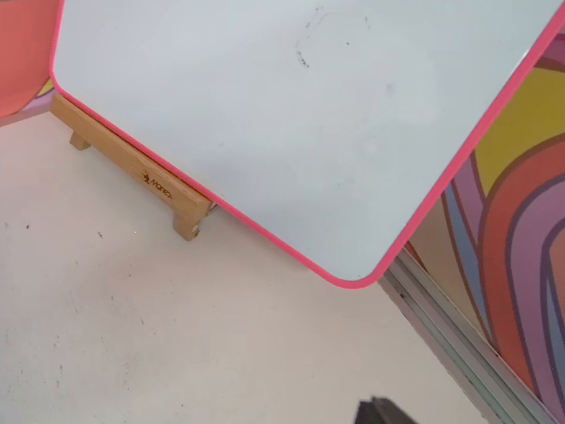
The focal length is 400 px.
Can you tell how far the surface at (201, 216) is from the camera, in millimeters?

Approx. 328 millimeters.

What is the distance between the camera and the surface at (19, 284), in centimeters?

Approx. 30.0 centimeters.

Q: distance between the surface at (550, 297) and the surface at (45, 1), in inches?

Approx. 20.2 inches.

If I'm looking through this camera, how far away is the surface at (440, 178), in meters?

Approx. 0.273 meters.

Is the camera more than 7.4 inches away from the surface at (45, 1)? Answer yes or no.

Yes.

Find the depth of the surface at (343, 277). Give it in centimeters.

Approx. 30.9 centimeters.

